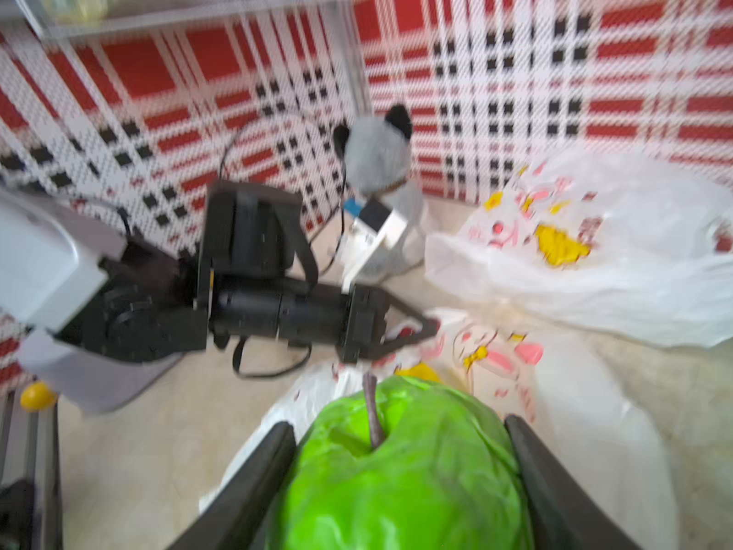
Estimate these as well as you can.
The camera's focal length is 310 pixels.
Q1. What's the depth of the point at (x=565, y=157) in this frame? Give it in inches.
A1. approx. 17.8 in

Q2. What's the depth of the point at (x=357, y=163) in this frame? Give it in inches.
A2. approx. 18.2 in

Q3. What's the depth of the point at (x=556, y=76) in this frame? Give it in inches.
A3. approx. 18.0 in

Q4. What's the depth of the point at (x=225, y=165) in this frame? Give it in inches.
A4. approx. 24.4 in

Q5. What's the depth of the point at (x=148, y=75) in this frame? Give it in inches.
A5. approx. 20.1 in

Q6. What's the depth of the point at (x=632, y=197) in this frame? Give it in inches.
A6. approx. 14.0 in

